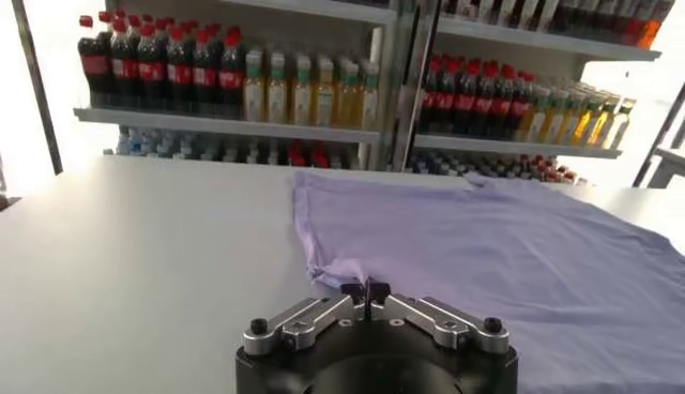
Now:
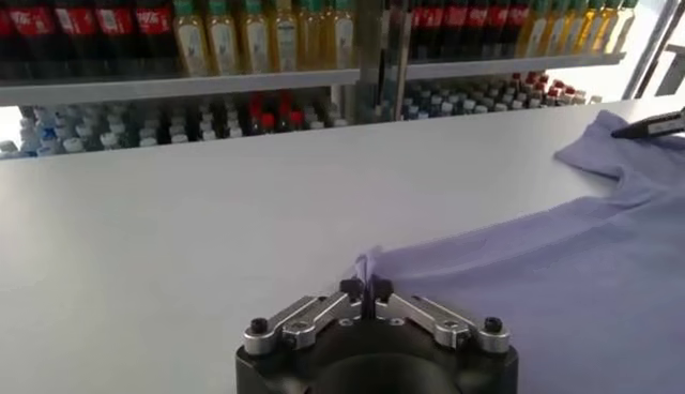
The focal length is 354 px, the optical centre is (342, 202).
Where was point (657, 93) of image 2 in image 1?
[649, 186]
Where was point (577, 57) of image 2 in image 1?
[576, 148]
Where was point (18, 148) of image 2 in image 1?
[113, 155]
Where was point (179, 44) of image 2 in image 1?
[244, 97]
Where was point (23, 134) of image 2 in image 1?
[119, 145]
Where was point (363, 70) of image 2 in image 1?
[382, 133]
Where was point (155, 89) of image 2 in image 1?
[220, 126]
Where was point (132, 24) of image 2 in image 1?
[214, 79]
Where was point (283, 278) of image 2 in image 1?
[270, 235]
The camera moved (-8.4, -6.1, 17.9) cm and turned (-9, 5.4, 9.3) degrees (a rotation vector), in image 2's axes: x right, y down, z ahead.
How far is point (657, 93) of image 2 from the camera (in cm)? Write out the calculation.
Same point in image 1: (649, 186)
Lens distortion: small
With the camera's turn undone = (649, 186) rotated by (9, -5.4, -9.3) degrees = (592, 88)
Shift in x = 592 - 657 = -65 px
Pixels from centre = 592 - 342 = 250 px
Depth = (focal length * move right - pixels from centre * move ahead) / shift = (354 * (-8.4) - 250 * 17.9) / (-65) = (-2973.6 - 4475) / (-65) = -7448.6 / (-65) = 114.6 cm
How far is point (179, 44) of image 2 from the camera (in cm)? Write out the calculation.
Same point in image 1: (244, 97)
Lens distortion: small
With the camera's turn undone = (244, 97) rotated by (9, -5.4, -9.3) degrees = (178, 51)
Shift in y = 51 - 44 = 7 px, too small to triangulate
Estimated depth ~ 78.5 cm
